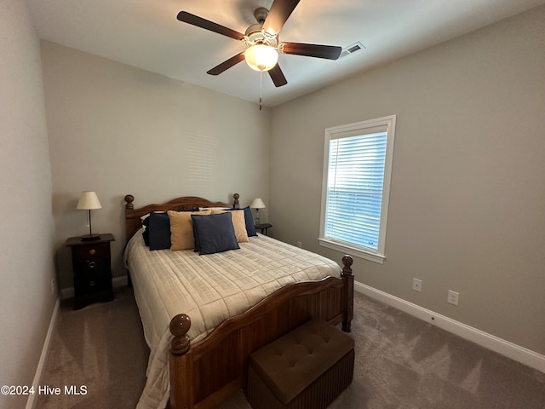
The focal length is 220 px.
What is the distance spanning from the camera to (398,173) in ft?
8.06

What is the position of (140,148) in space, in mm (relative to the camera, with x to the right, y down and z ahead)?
(-1692, -713, 2844)

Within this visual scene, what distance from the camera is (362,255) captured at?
2.83 metres

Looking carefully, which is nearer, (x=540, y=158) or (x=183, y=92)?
(x=540, y=158)

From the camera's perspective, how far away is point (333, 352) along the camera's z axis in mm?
1416

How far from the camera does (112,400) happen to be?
55.5 inches

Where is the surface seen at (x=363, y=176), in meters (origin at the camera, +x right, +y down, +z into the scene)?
(1.13, -0.35, 2.78)

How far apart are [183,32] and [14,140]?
1569 millimetres

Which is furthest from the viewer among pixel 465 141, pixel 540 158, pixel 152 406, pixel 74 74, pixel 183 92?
pixel 183 92

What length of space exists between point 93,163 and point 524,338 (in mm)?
4448

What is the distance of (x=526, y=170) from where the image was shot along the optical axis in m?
1.75

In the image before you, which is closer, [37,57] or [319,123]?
[37,57]

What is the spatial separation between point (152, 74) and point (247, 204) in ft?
7.47

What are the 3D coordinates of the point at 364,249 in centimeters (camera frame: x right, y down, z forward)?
(117, 56, 281)

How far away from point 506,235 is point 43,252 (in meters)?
3.95

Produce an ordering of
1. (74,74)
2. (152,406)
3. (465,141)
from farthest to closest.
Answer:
1. (74,74)
2. (465,141)
3. (152,406)

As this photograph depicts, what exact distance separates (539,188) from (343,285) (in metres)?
1.67

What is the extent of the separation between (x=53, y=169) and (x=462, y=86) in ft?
13.5

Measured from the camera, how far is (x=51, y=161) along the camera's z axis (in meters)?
2.35

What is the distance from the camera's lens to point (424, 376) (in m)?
1.65

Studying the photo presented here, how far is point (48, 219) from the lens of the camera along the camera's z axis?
221 centimetres

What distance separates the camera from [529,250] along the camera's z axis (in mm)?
1760

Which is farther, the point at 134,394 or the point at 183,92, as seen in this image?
the point at 183,92
